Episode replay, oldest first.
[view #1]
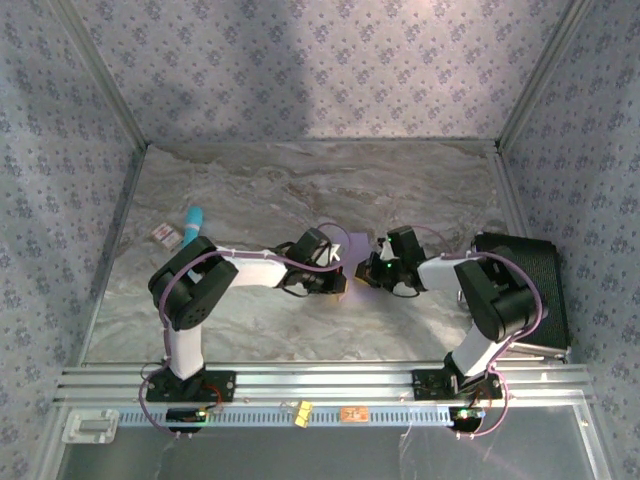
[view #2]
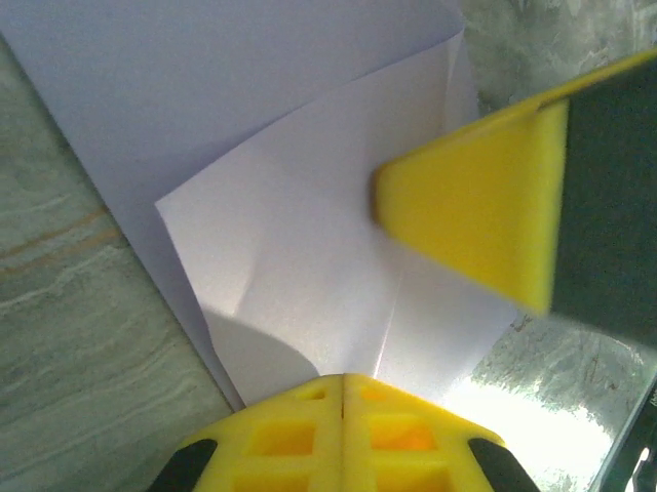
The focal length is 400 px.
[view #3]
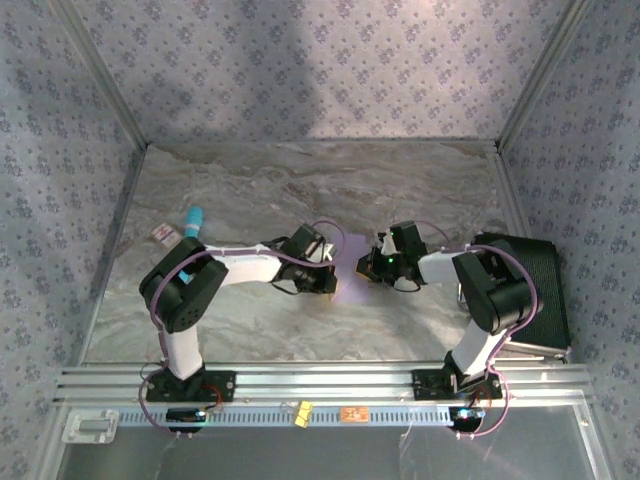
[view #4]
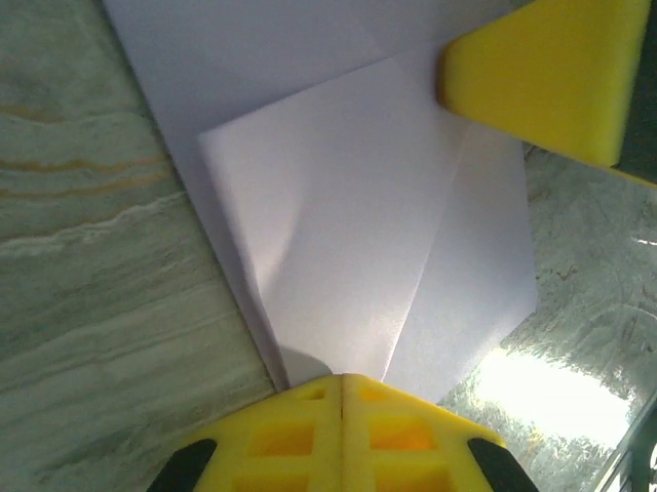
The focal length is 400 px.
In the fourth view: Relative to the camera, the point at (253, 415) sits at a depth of 72 millimetres.
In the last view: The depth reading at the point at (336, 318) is 92 millimetres.
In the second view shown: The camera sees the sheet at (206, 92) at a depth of 67 millimetres.
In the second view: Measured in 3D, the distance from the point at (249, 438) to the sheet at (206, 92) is 58 millimetres.
